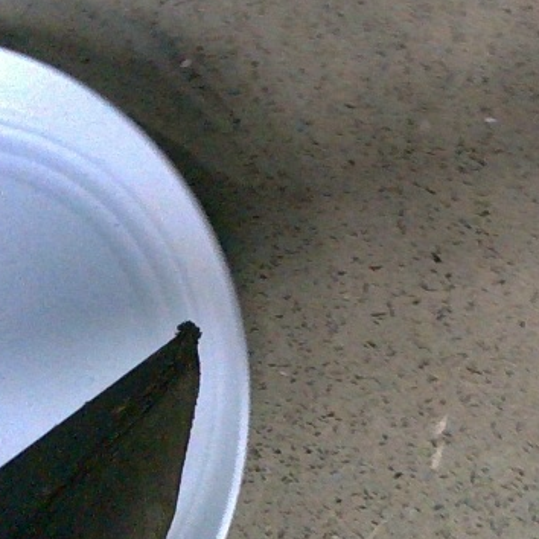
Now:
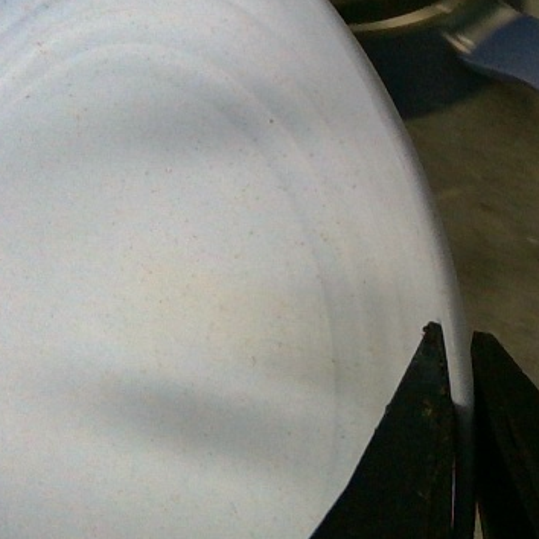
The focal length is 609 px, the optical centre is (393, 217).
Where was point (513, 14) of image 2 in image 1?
out of view
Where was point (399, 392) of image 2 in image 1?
on the gripper
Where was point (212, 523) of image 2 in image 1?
out of view
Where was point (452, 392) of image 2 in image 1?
on the gripper
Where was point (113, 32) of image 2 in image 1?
out of view
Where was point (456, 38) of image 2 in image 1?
out of view
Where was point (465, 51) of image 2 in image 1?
out of view
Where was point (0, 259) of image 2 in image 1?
out of view
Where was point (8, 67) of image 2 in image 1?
out of view
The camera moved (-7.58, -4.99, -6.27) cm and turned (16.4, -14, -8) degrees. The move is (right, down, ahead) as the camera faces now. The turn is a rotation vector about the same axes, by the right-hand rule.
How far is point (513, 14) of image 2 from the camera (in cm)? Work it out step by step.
Match in image 1: out of view, so can't triangulate
Depth by eye ≈ 29.8 cm
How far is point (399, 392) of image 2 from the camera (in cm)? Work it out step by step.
Match in image 1: it moves with the camera, so can't triangulate
Depth by eye ≈ 8.2 cm
